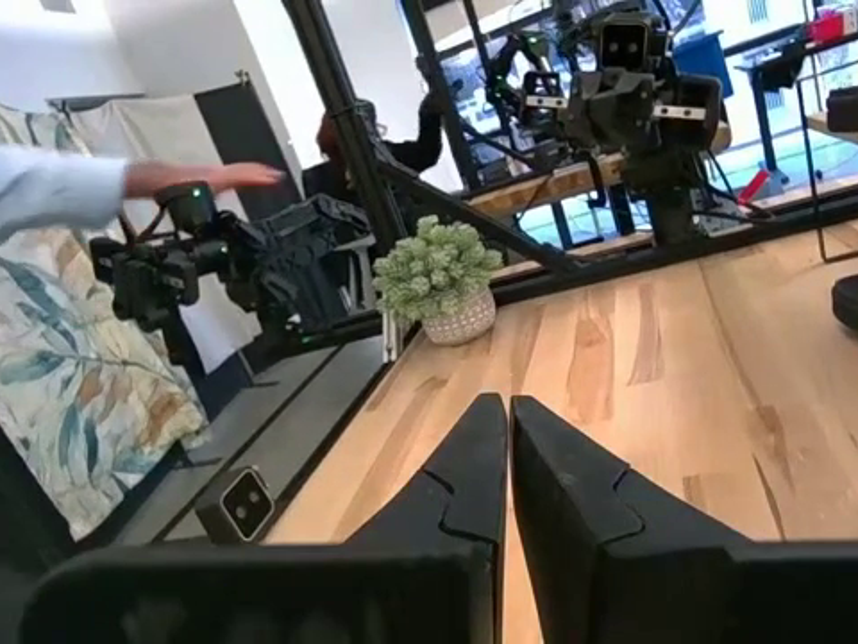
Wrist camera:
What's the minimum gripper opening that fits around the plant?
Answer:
roughly 13.5 cm
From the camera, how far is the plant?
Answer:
roughly 65.4 cm
